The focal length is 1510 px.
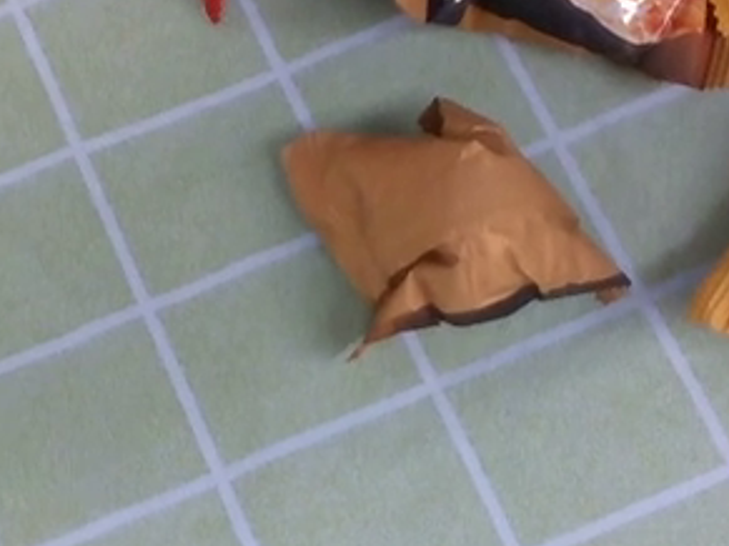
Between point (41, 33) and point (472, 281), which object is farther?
point (41, 33)

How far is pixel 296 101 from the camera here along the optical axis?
33.9 cm

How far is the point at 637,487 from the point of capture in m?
0.310

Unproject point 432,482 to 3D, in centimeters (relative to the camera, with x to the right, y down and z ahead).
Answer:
(1.4, 4.3, 30.8)

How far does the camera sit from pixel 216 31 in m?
0.344

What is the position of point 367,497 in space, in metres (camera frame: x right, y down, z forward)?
(0.001, 0.046, 0.306)

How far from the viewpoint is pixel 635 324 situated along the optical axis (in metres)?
0.322

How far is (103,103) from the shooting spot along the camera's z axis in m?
0.337

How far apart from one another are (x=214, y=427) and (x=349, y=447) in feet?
0.093

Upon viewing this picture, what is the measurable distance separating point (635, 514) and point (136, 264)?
116mm

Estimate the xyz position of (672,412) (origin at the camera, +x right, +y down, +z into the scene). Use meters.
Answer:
(0.064, 0.029, 0.316)

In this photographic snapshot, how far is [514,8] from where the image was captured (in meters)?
0.334

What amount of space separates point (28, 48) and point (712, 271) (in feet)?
0.516

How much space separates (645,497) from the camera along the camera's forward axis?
30.9cm

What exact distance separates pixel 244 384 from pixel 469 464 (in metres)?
0.050

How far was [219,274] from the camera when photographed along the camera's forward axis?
32.3 centimetres

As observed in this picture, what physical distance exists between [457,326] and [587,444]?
0.119ft

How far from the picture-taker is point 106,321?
31.7cm

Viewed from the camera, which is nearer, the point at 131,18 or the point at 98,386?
the point at 98,386

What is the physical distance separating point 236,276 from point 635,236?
86 millimetres
